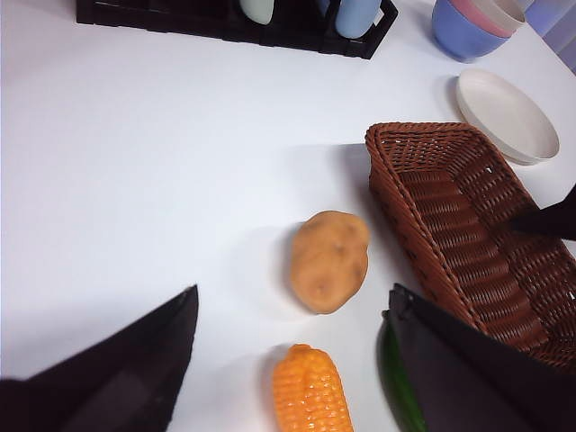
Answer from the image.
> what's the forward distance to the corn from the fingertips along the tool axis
3.6 inches
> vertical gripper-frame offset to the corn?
Down 4.7 inches
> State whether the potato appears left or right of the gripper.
Right
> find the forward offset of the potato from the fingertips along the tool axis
6.7 inches
